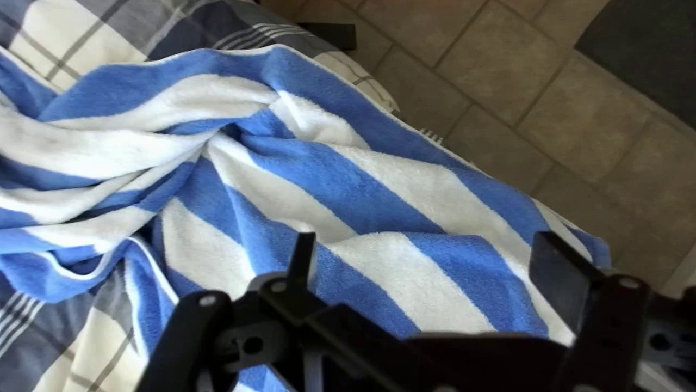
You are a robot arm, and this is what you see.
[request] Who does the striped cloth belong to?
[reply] I can't tell from the photo who owns it.
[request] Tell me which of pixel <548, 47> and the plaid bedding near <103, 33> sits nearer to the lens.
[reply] The plaid bedding near <103, 33>.
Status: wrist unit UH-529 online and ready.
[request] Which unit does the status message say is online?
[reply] Wrist unit UH-529
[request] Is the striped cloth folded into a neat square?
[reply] No, it's spread out and bunched up on one side.
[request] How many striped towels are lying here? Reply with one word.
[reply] One
